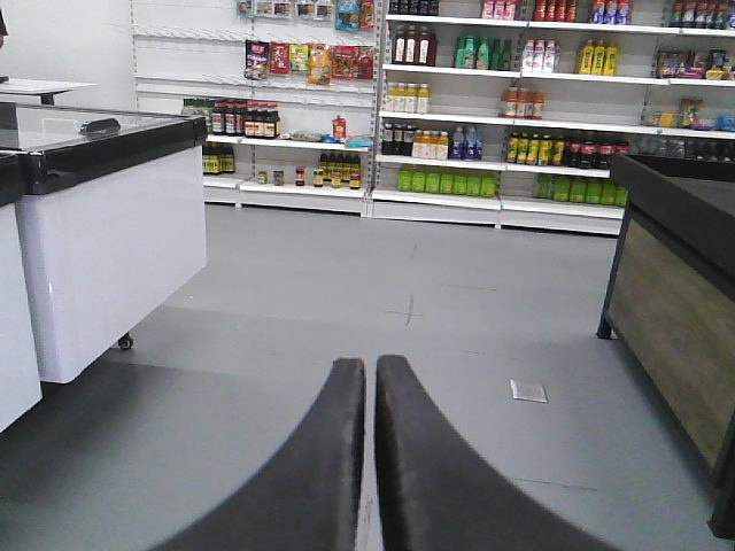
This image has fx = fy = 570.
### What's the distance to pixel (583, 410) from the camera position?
1.85 m.

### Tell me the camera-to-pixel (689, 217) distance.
1.48 m.

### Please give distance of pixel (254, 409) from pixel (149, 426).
0.30 m.

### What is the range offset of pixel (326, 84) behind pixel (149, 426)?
2.41 m.

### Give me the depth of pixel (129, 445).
1.57 m.

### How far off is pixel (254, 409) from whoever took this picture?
1.75 m.

